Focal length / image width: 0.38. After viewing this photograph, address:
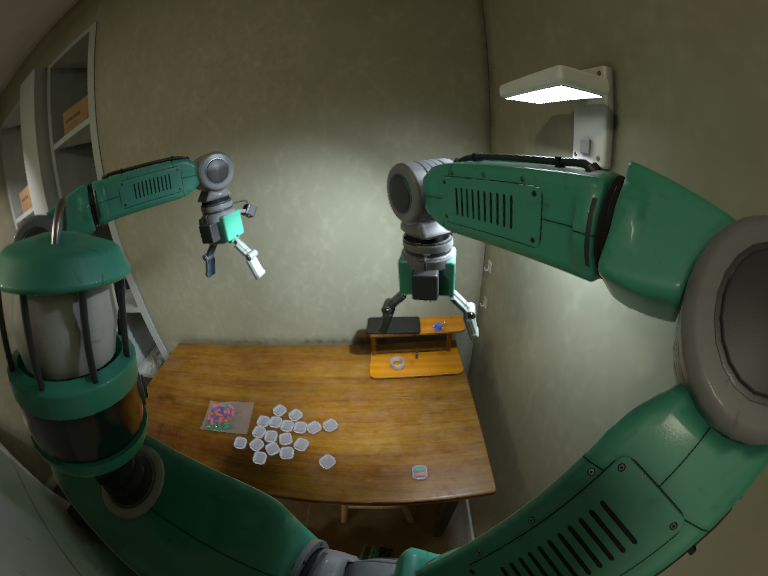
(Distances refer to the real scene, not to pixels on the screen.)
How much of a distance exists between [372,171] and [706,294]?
2.658ft

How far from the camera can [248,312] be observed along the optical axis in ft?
3.354

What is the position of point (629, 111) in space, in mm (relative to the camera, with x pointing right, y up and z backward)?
(301, 216, -224)

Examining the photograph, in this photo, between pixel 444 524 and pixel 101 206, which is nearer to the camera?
pixel 101 206

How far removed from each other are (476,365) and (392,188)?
89.6 centimetres

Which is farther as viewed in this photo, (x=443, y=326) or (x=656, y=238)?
(x=443, y=326)

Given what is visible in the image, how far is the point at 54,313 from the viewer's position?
10.4 cm

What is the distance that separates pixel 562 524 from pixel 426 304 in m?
0.912

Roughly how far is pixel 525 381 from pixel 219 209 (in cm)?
74.2

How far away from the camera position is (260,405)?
0.816 meters

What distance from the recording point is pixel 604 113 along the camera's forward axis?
0.256 meters

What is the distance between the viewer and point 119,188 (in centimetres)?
30.1

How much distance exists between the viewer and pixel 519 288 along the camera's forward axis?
25.69 inches

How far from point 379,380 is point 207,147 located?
92.5 centimetres

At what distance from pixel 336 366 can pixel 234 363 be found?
1.320 feet

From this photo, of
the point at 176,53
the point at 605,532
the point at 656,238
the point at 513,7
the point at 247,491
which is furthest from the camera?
the point at 176,53

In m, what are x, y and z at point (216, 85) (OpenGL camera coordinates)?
(-0.504, 0.609, -0.637)

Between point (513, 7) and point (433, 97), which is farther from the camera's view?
point (433, 97)

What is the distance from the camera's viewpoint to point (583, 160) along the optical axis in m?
0.162

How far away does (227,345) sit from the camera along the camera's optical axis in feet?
3.553

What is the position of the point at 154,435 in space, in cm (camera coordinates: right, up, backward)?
(-74.0, -47.6, -66.0)

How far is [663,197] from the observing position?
102mm

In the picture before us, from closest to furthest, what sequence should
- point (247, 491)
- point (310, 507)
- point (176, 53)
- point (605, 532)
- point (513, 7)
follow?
1. point (605, 532)
2. point (247, 491)
3. point (513, 7)
4. point (176, 53)
5. point (310, 507)
